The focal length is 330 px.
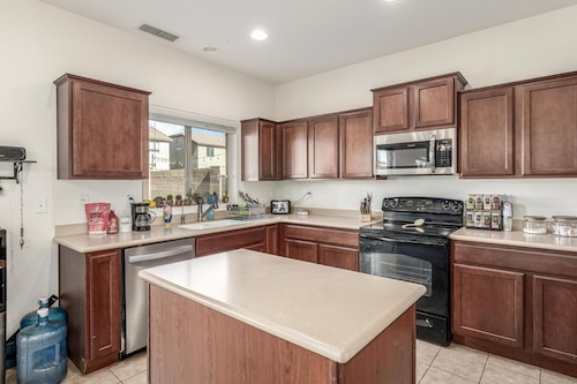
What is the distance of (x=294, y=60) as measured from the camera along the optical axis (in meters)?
3.95

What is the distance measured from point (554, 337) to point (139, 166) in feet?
11.7

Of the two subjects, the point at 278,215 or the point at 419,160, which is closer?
the point at 419,160

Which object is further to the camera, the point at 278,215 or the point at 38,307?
the point at 278,215

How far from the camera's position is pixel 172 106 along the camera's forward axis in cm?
360

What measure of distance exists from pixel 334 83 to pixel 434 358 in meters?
3.29

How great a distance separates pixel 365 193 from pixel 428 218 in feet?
2.71

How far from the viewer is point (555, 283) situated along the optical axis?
2.38m

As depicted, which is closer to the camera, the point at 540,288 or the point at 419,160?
the point at 540,288

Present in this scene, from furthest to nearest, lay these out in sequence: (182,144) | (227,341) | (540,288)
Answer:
(182,144)
(540,288)
(227,341)

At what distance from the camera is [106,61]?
3.05m

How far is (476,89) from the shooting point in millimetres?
2958

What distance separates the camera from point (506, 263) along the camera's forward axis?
2.56 meters

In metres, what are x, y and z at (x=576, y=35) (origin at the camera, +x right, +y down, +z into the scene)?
(2.43, -1.33, 2.79)

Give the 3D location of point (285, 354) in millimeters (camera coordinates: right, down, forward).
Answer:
(-9, 488, 990)

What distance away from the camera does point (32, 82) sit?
260cm

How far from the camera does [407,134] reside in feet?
10.8

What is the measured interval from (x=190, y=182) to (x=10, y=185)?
177 cm

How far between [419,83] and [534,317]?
85.5 inches

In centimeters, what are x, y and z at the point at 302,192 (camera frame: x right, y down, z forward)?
(20, 0, 463)

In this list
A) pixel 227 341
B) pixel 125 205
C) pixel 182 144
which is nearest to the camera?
pixel 227 341

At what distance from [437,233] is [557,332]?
1.03 m

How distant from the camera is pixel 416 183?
3.61 metres
